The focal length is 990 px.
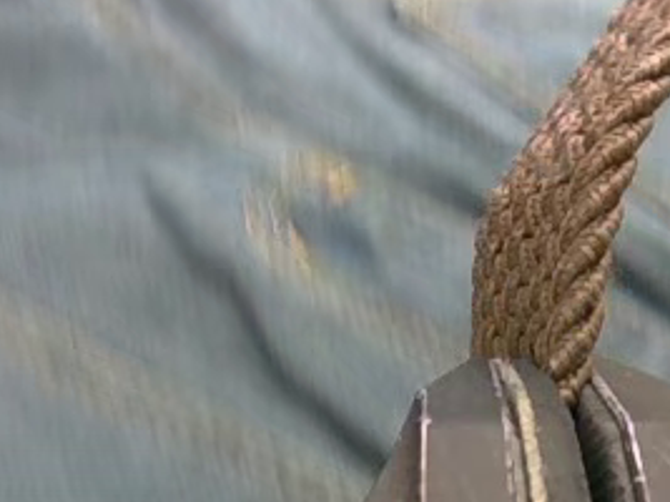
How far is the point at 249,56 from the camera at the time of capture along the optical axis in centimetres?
30.8

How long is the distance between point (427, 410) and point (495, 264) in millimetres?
26

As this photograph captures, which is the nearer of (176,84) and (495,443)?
(495,443)

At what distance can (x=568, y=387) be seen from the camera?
3.20 inches

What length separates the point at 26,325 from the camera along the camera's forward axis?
0.702ft

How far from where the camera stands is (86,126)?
272 mm

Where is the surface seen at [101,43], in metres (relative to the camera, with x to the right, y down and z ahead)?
(-0.064, -0.056, 0.299)

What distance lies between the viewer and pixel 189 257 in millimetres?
233

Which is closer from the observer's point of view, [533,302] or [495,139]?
[533,302]

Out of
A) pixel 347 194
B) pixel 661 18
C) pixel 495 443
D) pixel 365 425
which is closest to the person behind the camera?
pixel 495 443

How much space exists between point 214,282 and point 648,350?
0.096 m

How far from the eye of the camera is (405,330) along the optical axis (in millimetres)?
214

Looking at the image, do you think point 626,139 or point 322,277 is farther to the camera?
point 322,277

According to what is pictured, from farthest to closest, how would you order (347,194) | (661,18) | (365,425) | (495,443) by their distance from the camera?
(347,194) → (365,425) → (661,18) → (495,443)

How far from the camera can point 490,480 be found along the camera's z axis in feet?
0.216

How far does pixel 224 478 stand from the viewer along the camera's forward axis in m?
0.183

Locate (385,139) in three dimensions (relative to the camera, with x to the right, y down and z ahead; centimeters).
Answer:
(1.4, -3.0, 28.0)

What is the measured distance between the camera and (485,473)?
0.066 metres

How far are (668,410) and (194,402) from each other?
0.446ft

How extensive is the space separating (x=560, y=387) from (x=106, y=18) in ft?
0.832

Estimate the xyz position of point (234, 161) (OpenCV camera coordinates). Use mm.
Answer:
(-25, -22, 264)

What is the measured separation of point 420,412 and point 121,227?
0.577 ft
